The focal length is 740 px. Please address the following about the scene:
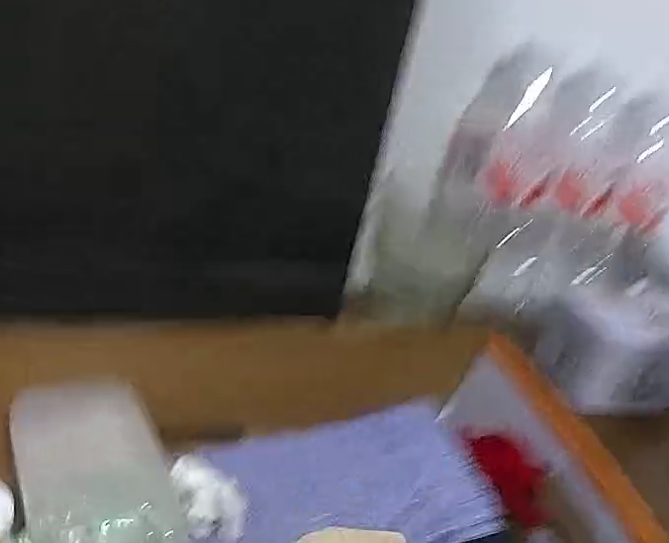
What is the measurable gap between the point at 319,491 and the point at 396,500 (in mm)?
37

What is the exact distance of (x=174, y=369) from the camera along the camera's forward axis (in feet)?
1.167

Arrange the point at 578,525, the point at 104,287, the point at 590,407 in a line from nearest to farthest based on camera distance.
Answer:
the point at 578,525
the point at 104,287
the point at 590,407

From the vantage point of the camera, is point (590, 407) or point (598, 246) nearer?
point (590, 407)

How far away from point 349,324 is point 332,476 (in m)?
0.084

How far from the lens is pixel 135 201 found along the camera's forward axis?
0.409 m

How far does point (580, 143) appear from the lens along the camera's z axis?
577 millimetres

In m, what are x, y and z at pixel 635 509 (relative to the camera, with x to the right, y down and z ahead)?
(0.138, 0.102, 0.304)

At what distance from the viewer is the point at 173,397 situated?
1.189ft

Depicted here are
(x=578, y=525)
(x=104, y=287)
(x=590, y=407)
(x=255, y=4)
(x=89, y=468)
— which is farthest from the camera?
(x=590, y=407)

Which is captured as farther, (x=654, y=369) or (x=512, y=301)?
(x=512, y=301)

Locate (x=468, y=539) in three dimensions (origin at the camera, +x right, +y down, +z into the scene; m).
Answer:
(0.060, 0.116, 0.306)

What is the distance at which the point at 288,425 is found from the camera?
0.394 meters

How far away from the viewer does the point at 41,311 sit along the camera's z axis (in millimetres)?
418

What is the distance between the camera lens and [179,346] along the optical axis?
0.351m

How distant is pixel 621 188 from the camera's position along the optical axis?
0.594 m

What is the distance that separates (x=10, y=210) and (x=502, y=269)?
14.67 inches

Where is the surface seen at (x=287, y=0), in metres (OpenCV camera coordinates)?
(-0.024, -0.147, 0.381)

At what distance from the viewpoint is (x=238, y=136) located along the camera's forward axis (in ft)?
1.338

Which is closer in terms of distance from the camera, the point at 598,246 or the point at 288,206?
the point at 288,206

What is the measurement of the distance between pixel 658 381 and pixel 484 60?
277mm

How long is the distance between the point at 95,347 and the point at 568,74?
1.409 feet

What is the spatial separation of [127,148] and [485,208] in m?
0.278
